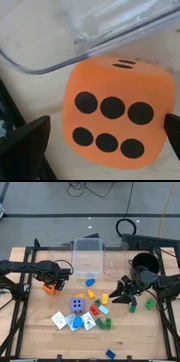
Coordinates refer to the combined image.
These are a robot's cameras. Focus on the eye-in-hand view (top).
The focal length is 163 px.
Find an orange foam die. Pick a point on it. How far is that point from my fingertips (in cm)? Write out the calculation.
Where the fingertips would meet: pixel (106, 120), depth ≈ 11.0 cm
Orange foam die: pixel (118, 117), depth ≈ 10.7 cm
Forward = object depth - fingertip depth = 10.7 - 11.0 = -0.3 cm
Right of the fingertips ≈ 0.7 cm
Down from the fingertips ≈ -0.2 cm
Total distance = √(forward² + right² + down²) = √((-0.3)² + 0.7² + (-0.2)²) = 0.8 cm
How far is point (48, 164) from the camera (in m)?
0.243
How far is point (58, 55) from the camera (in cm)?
19.9
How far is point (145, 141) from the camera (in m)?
0.107
